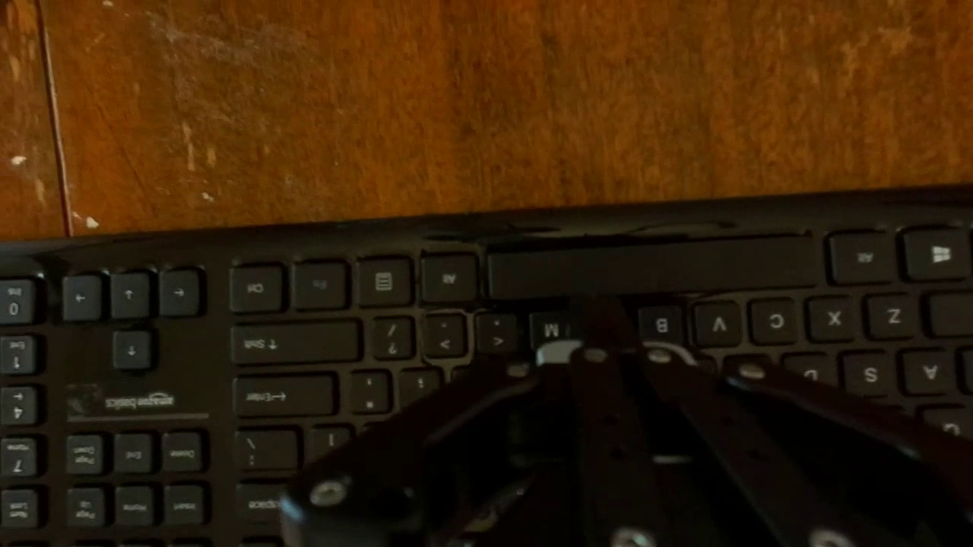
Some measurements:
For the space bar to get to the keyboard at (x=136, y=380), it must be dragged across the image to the left.
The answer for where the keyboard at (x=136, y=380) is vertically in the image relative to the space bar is down.
